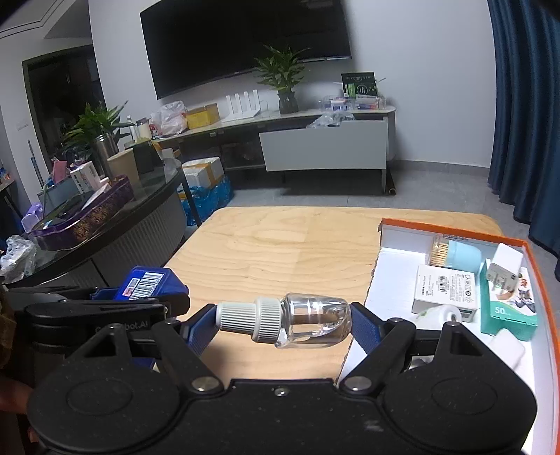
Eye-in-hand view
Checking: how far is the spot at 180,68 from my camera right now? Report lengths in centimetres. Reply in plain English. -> Maybe 136.4 cm.
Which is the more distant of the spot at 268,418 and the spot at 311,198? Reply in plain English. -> The spot at 311,198 is further away.
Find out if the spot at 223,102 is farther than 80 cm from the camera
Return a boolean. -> True
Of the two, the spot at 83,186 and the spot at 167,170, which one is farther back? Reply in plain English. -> The spot at 167,170 is deeper.
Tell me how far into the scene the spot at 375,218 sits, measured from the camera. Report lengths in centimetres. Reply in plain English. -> 42.8 cm, roughly.
